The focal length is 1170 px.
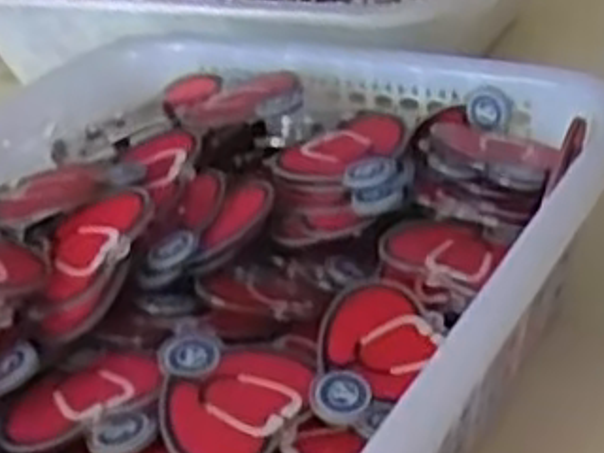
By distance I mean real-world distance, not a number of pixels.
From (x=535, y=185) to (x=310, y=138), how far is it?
98 mm

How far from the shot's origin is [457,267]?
0.391m

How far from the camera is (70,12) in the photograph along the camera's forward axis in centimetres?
63.3

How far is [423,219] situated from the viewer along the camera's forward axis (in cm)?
42.3

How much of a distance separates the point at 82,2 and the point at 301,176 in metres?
0.236

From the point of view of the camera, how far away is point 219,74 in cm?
52.8

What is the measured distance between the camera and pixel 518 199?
0.408m

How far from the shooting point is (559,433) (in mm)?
428

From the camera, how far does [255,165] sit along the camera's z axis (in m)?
0.469

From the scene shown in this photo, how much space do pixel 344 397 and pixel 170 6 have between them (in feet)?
0.956

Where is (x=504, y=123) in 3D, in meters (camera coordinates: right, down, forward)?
(0.081, -0.041, 0.458)

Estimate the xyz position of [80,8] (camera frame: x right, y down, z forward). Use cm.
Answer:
(-11.2, -11.2, 61.9)

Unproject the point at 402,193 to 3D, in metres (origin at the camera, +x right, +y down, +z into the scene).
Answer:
(0.037, -0.012, 0.420)

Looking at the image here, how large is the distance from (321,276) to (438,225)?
4.5cm

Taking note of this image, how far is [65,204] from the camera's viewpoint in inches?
17.08

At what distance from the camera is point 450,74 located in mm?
470
